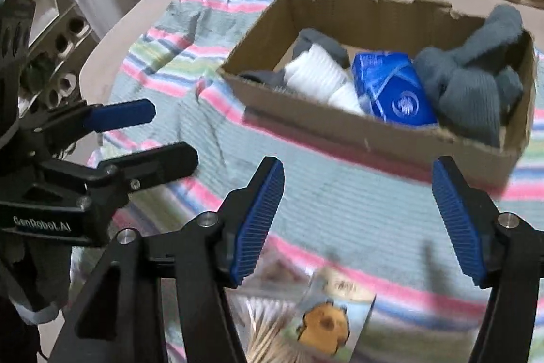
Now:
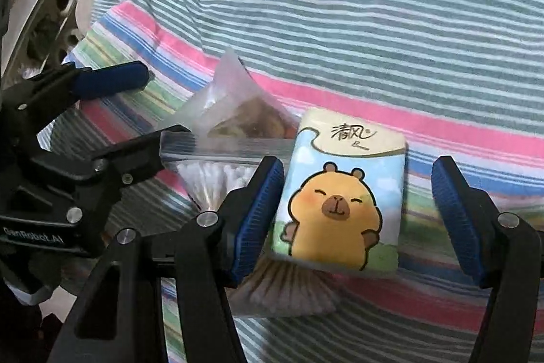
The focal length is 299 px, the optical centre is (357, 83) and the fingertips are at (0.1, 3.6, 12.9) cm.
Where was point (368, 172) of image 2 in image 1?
[349, 309]
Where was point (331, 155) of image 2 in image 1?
[330, 297]
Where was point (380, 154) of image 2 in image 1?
[358, 301]
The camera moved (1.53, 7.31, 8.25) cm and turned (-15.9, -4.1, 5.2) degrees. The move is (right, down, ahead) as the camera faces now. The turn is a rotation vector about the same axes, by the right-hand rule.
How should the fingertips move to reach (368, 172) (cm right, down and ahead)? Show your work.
Same point in image 1: (349, 309)
Lens distortion: too large to triangulate
Estimated depth ~ 10.8 cm
Right of the camera = (x - centre x) * depth / focal length = (368 - 357) * 10.8 / 299 = 0.4 cm
Down from the camera = (y - centre y) * depth / focal length = (172 - 83) * 10.8 / 299 = 3.2 cm
Offset = (right, down, depth) - fingertips = (0.4, 3.2, 10.8) - (0.1, 3.6, 12.9) = (0.3, -0.4, -2.1) cm
If I closed now, would that point be between the fingertips? yes
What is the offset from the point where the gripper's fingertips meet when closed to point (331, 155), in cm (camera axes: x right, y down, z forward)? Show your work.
Same point in image 1: (330, 297)
Lens distortion: too large to triangulate
Estimated depth ~ 11.0 cm
Right of the camera = (x - centre x) * depth / focal length = (331 - 357) * 11.0 / 299 = -1.0 cm
Down from the camera = (y - centre y) * depth / focal length = (155 - 83) * 11.0 / 299 = 2.6 cm
Offset = (right, down, depth) - fingertips = (-1.0, 2.6, 11.0) - (0.1, 3.6, 12.9) = (-1.1, -1.0, -1.9) cm
If I closed now, would that point be between the fingertips? maybe
